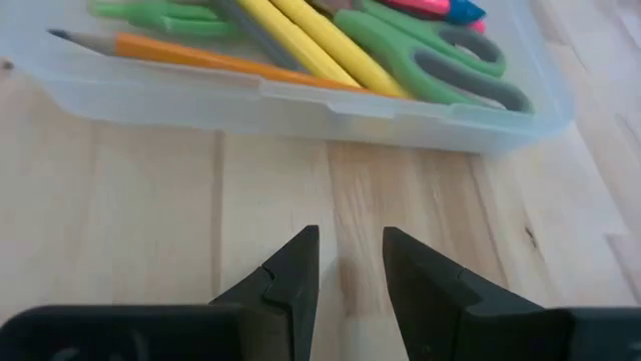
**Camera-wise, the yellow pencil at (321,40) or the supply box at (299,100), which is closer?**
the supply box

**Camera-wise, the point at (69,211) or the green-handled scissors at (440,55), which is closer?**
the point at (69,211)

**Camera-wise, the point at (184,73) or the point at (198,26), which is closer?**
the point at (184,73)

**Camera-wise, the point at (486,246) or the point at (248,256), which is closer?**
the point at (248,256)

